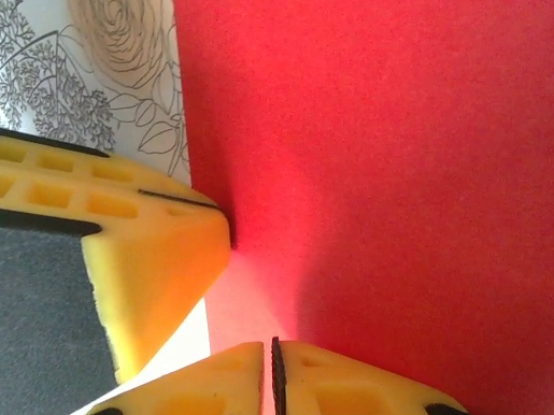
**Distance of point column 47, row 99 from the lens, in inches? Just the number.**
5.3

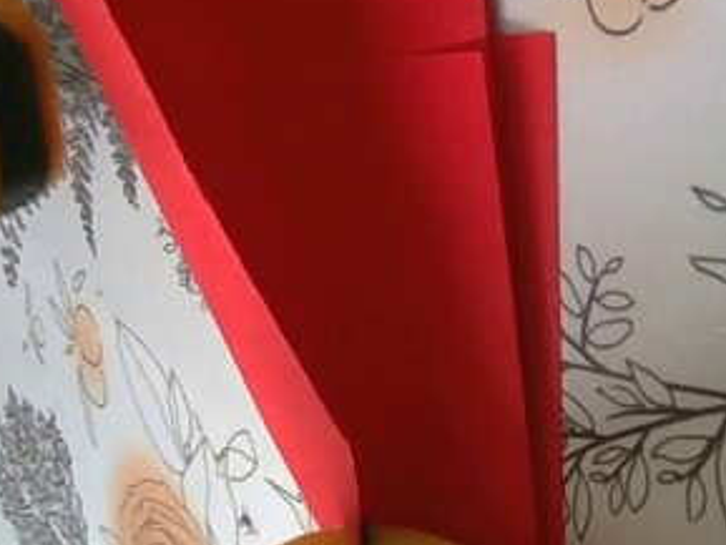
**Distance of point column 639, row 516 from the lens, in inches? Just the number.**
3.1

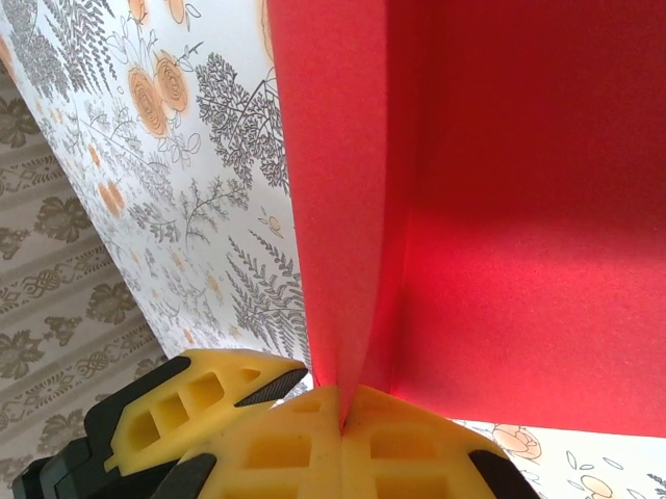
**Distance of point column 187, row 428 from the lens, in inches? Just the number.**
5.1

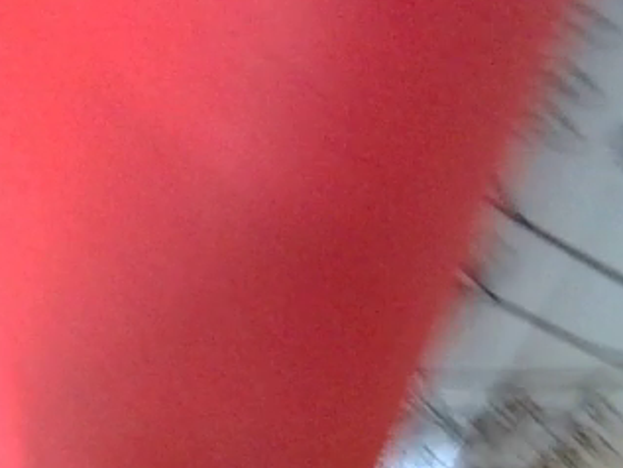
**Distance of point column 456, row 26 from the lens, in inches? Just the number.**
2.6

